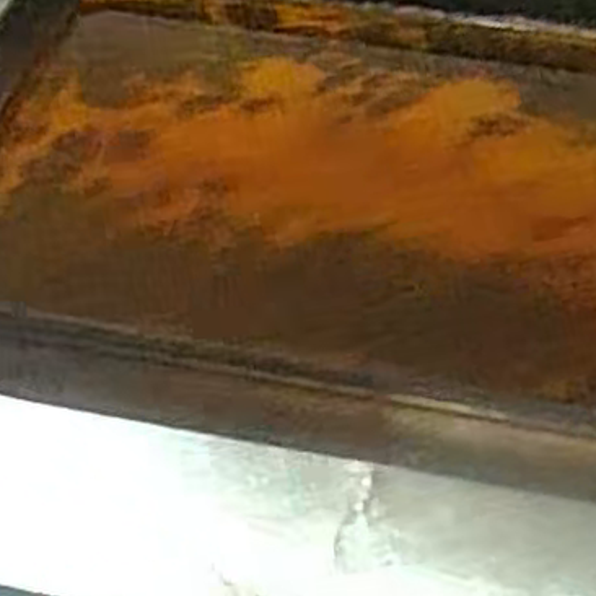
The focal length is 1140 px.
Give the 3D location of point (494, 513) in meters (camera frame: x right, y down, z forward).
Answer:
(0.108, 0.118, 0.630)

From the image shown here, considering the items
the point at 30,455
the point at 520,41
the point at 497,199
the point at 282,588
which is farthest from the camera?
the point at 520,41

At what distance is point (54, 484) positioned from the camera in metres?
0.66

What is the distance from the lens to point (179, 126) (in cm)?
84.8

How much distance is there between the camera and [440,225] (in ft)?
2.58

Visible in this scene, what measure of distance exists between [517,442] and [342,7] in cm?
43.1

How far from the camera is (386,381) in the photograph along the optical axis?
680mm

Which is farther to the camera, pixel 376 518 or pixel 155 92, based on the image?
pixel 155 92

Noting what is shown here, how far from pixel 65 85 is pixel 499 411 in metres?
0.41

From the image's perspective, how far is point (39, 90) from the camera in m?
0.85

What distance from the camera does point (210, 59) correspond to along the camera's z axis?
0.89 metres

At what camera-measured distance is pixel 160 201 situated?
2.656ft

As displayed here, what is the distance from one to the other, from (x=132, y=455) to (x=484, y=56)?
461mm

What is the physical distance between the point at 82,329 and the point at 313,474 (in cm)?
17.1

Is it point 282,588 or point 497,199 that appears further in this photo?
point 497,199

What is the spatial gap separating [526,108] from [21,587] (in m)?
0.48

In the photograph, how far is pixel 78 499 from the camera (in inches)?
25.84

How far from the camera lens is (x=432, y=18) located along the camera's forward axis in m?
0.92

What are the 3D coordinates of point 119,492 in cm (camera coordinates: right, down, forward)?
(-10.1, 11.0, 65.8)

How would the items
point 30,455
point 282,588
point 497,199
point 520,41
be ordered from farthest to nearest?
1. point 520,41
2. point 497,199
3. point 30,455
4. point 282,588

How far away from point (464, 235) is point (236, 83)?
0.22m

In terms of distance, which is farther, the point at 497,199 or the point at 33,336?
the point at 497,199

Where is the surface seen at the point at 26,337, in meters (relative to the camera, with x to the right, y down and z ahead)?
(-0.167, 0.024, 0.717)
